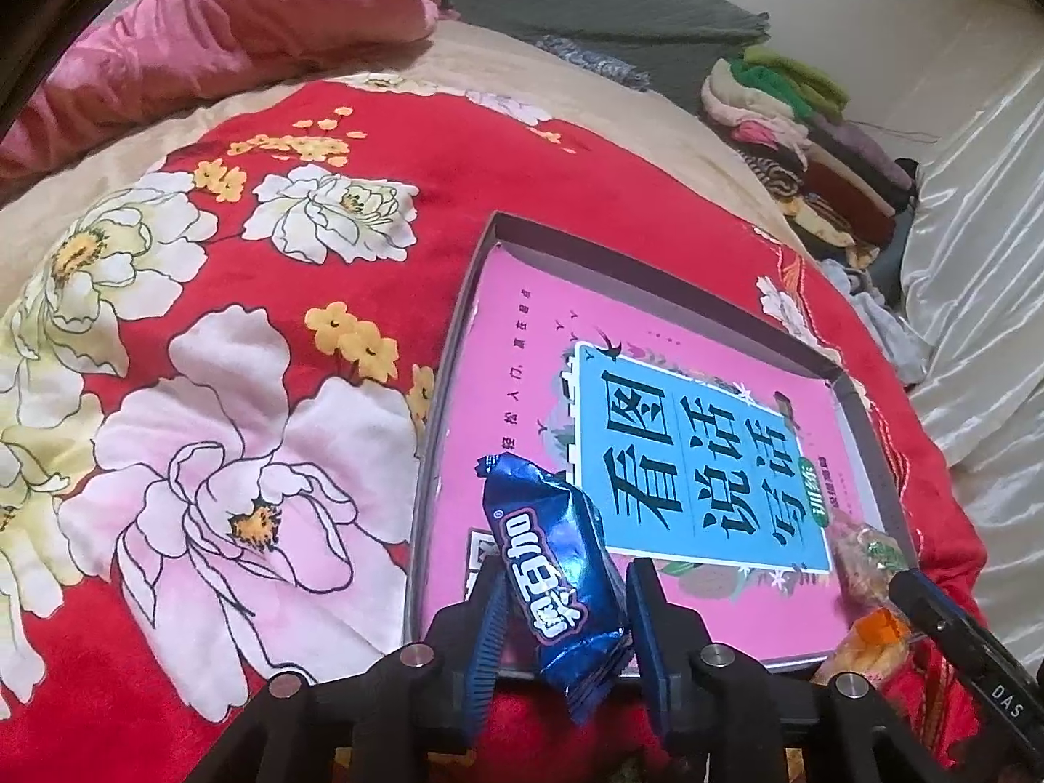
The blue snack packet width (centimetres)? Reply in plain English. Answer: I'd say 2.7 centimetres.
